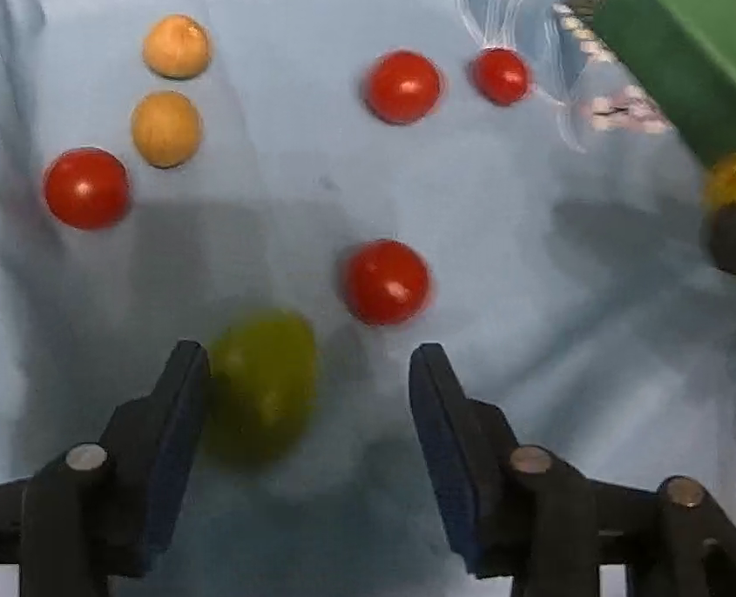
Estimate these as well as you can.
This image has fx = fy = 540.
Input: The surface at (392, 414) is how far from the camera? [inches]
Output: Roughly 6.4 inches
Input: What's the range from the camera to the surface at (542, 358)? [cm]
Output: Roughly 18.1 centimetres
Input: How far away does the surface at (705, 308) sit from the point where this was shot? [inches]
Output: Roughly 7.2 inches
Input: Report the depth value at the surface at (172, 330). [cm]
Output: Roughly 15.5 centimetres
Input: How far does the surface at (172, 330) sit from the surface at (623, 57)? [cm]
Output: Roughly 25.6 centimetres
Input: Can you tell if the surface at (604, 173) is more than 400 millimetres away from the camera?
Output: No
